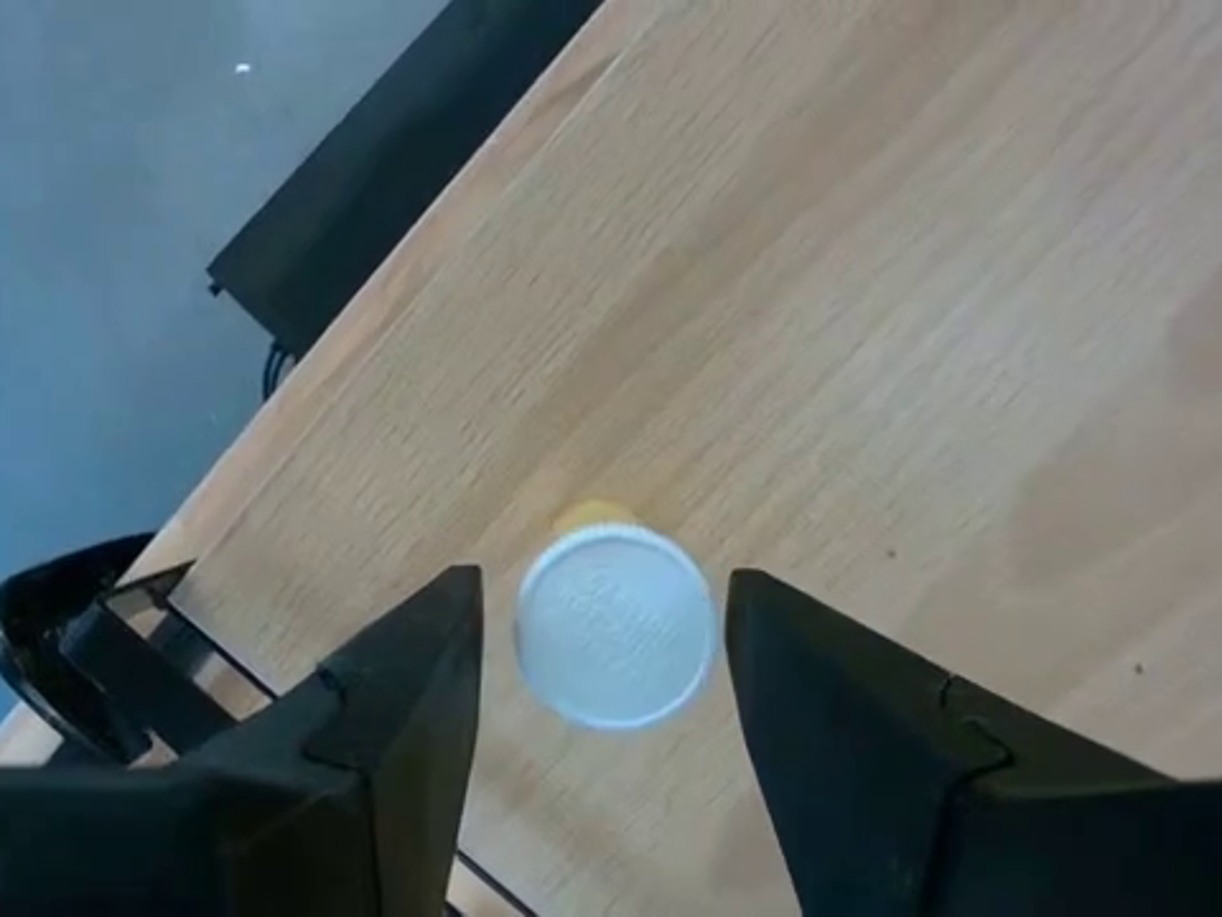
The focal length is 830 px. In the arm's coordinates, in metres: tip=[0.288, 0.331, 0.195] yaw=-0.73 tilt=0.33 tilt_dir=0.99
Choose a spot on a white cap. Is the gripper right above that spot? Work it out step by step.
White cap: pixel (612, 625)
Spot straight below the gripper: (621, 609)
Error right in the picture ≈ -0.001 m
Error up in the picture ≈ -0.001 m
Picture right, in the arm's axes = (cos(yaw), sin(yaw)) = (cos(-0.73), sin(-0.73)) = (0.745, -0.667)
Picture up, in the arm's axes = (-sin(yaw), cos(yaw)) = (0.667, 0.745)
Move = error right × picture right + error up × picture up = -0.001 × (0.745, -0.667) + (-0.001) × (0.667, 0.745) = (-0.001, 0.000) m
Goal = tip + move = (0.288, 0.331) + (-0.001, 0.000) = (0.287, 0.331) m
Length of the move = √((-0.001)² + 0.000²) = 0.001 m
Lined up (within 0.02 m)? 0.001 < 0.02, so yes
